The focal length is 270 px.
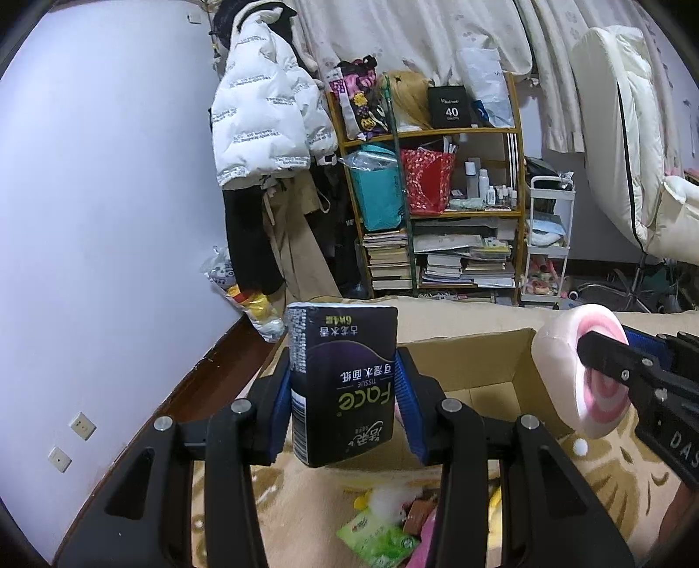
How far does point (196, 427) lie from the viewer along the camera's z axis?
0.224ft

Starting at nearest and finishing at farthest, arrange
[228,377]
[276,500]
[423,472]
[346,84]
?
[423,472], [276,500], [346,84], [228,377]

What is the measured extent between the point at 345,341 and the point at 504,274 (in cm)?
117.2

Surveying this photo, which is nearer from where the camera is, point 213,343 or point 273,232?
point 273,232

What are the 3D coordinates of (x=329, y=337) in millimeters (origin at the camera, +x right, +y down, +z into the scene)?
(-6, 18, 93)

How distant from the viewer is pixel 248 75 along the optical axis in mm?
622

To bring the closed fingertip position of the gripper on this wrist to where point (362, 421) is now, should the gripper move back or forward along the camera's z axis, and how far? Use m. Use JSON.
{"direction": "back", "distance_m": 0.031}

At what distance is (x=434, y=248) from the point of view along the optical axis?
106.0cm

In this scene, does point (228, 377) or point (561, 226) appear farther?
point (228, 377)

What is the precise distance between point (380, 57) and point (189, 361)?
1.566m

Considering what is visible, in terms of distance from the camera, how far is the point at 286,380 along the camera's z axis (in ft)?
0.307

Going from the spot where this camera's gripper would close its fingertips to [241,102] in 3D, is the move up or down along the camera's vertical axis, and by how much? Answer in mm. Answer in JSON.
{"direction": "up", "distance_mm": 588}

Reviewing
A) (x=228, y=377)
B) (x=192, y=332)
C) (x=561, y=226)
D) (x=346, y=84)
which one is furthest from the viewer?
(x=228, y=377)

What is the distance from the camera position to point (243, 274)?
1.022 metres

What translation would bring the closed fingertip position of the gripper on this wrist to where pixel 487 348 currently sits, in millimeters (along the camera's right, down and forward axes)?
(170, 41, 156)

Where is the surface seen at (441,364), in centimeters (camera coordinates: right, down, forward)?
(11.7, 9.7, 30.9)

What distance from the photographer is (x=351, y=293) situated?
130.0 cm

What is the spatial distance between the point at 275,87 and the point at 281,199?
435 millimetres

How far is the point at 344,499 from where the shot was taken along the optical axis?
0.245m

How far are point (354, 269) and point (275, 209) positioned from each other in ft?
1.499

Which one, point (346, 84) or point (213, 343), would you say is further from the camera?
point (213, 343)

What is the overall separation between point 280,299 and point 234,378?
1.429 feet

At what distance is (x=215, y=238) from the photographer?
1111 millimetres

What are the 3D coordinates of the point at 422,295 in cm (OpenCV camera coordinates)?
(34.6, 4.7, 119.0)

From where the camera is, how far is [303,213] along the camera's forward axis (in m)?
1.057

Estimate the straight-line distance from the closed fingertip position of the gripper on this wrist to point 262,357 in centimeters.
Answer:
119.6

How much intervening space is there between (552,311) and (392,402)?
507mm
